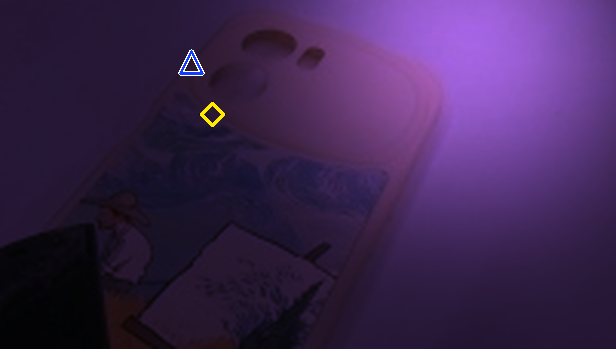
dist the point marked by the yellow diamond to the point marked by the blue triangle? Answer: around 2.7 centimetres
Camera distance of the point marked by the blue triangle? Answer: around 24.3 centimetres
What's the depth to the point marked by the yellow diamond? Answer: around 22.7 centimetres
